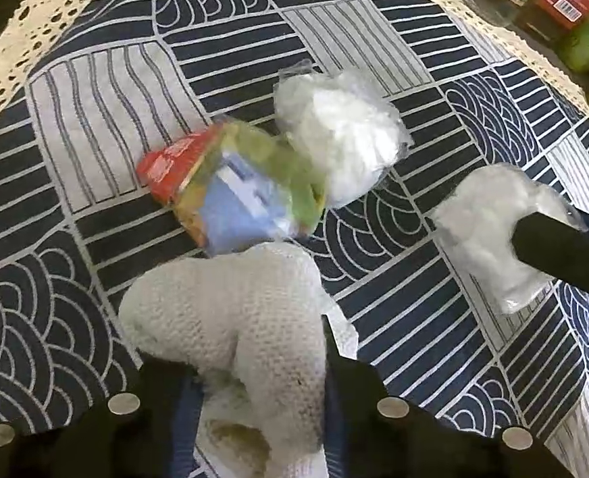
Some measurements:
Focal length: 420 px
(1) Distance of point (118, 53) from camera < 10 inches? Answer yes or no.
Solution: yes
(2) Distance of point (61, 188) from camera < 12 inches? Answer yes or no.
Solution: yes
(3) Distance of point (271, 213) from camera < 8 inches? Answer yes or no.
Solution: yes
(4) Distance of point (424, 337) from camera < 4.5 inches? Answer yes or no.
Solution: no
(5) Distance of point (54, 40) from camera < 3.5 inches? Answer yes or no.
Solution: no
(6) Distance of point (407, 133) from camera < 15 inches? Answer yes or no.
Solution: yes
